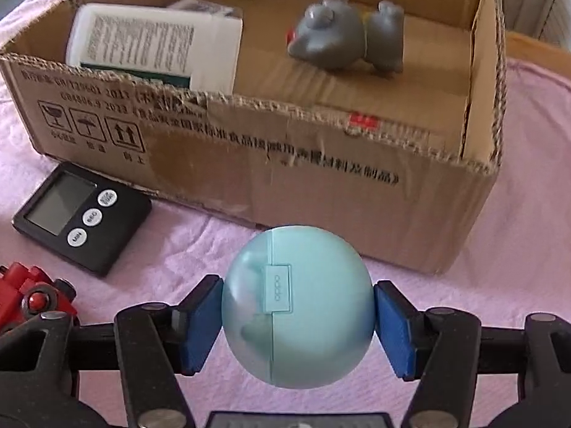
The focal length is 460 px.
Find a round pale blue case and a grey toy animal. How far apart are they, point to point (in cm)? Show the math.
Round pale blue case: at (296, 307), depth ≈ 11.2 cm
Grey toy animal: at (346, 36), depth ≈ 26.0 cm
Difference across the image ≈ 12.0 cm
Depth difference = 26.0 − 11.2 = 14.8 cm
Total distance = √(difference across the image² + depth difference²) = √(12.0² + 14.8²) = 19.1 cm
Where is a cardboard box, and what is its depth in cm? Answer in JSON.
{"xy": [289, 153], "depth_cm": 18.2}
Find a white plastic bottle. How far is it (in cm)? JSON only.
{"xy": [160, 44], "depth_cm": 20.0}
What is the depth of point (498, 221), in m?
0.243
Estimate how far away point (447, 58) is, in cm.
31.6
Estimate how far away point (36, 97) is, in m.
0.211
